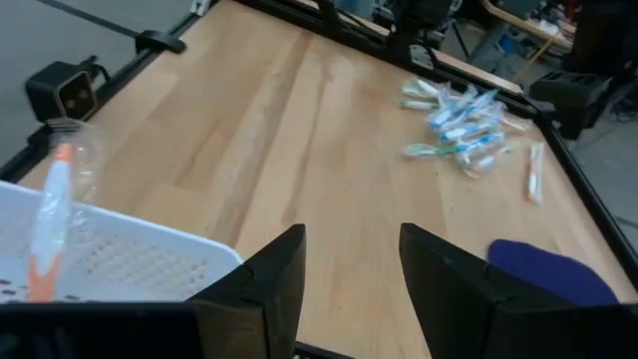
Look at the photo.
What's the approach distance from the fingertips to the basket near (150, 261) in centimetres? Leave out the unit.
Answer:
8.1
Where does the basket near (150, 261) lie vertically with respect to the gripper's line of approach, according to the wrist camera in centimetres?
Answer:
down: 6.7
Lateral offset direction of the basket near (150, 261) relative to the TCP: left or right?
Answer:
left
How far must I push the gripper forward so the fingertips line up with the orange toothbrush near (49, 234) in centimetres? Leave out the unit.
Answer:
5.0
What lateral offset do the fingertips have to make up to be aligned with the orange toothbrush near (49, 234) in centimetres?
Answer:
left: 15.3
